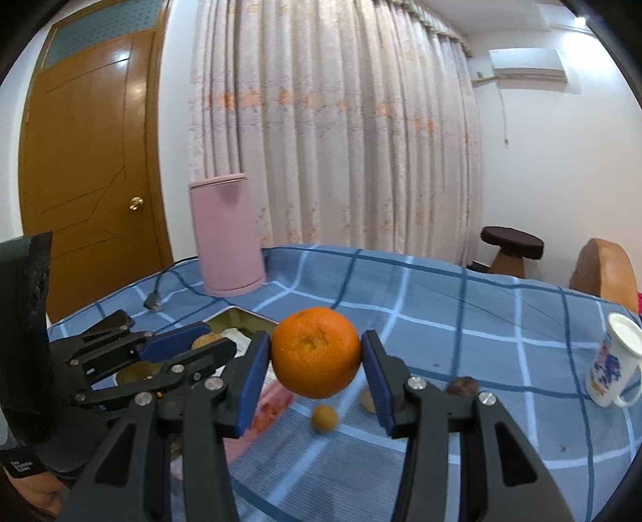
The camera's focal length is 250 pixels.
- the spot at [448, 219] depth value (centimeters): 186
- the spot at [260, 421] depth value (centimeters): 19
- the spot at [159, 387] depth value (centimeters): 10
